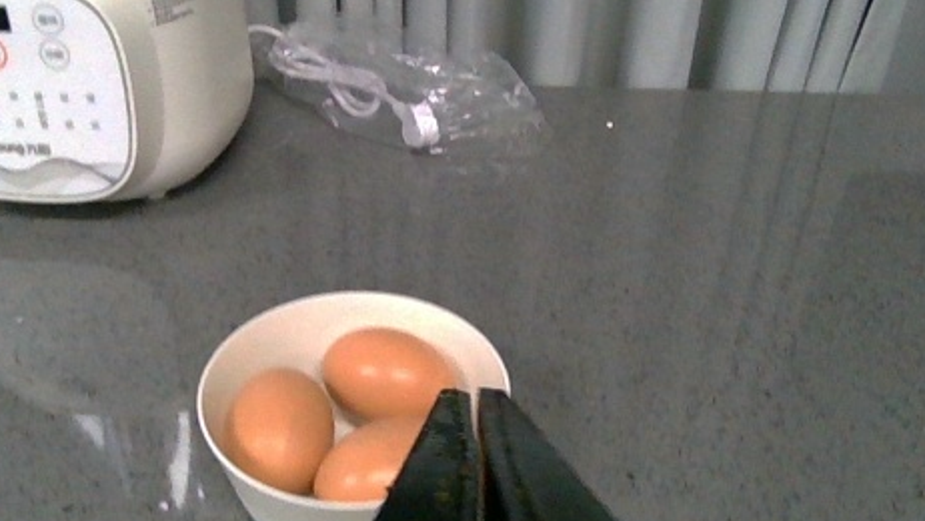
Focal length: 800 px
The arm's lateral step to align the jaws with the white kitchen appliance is 19 centimetres to the left.
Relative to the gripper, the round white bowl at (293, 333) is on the left.
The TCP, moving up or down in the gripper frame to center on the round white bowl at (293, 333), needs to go 14 centimetres down.
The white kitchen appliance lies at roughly 42 centimetres from the camera.
